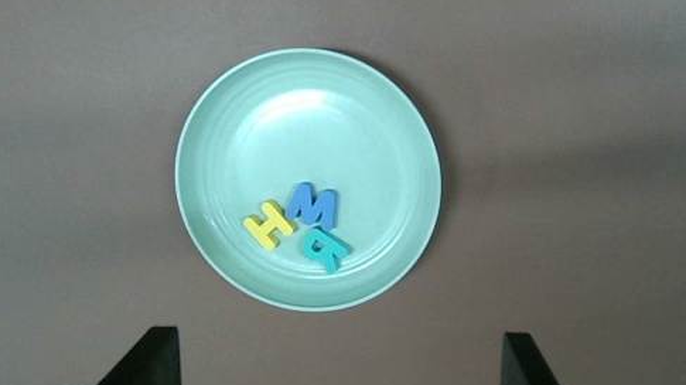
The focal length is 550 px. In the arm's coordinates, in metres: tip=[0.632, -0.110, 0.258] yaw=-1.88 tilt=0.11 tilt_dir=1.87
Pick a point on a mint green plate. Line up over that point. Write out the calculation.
Mint green plate: pixel (294, 116)
Going straight down, the gripper lands at: (394, 181)
Error right in the picture ≈ -0.076 m
Error up in the picture ≈ 0.049 m
Picture right, in the arm's axes = (cos(yaw), sin(yaw)) = (cos(-1.88), sin(-1.88)) = (-0.304, -0.953)
Picture up, in the arm's axes = (-sin(yaw), cos(yaw)) = (0.953, -0.304)
Move = error right · picture right + error up · picture up = -0.076 · (-0.304, -0.953) + 0.049 · (0.953, -0.304) = (0.070, 0.058) m
New position = tip + move = (0.632, -0.110) + (0.070, 0.058) = (0.702, -0.052) m
Distance to move = √(0.070² + 0.058²) = 0.091 m
Lined up to begin with (within 0.02 m)? 0.091 ≥ 0.02, so no
